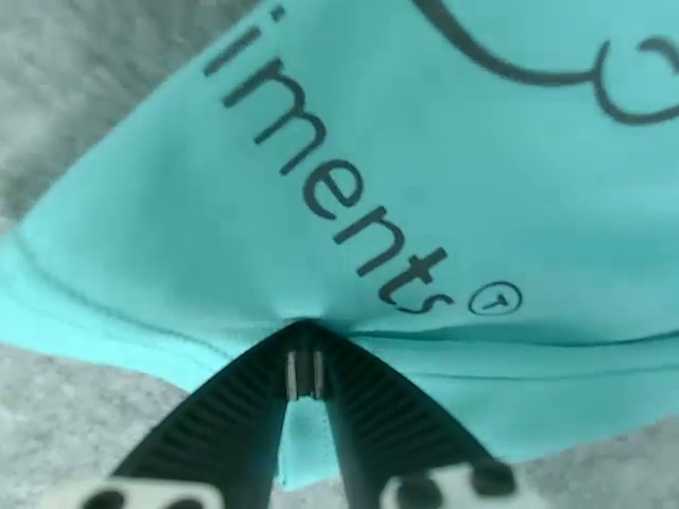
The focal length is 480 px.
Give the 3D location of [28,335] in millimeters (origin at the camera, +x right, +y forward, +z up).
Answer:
(-73, 112, -19)

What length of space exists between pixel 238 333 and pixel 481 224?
0.064 meters

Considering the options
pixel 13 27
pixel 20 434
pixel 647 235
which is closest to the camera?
pixel 13 27

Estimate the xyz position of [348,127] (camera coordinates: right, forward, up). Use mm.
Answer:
(2, 97, 26)

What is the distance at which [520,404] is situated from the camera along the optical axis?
5.26 inches

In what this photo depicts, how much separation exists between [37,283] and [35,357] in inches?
1.03

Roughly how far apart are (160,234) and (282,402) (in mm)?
47

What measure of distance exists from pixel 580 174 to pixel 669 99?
0.077ft

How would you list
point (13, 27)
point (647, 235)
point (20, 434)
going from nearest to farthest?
point (13, 27) < point (647, 235) < point (20, 434)

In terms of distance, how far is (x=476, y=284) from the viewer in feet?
0.379

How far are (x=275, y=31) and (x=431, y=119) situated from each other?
35mm

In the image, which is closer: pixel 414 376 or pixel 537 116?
pixel 537 116

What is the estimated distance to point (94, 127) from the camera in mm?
96

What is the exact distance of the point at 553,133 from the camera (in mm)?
99

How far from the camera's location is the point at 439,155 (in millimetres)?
100

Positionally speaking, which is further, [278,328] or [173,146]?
[278,328]

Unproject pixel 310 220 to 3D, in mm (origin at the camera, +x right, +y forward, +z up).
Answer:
(-6, 106, 8)

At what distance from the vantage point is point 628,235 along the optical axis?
0.363 feet

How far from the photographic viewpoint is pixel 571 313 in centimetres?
12.1

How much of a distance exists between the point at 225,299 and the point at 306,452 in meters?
0.054

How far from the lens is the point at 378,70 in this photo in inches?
3.76

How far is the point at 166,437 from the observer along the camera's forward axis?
88 mm

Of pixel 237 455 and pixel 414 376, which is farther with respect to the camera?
pixel 414 376
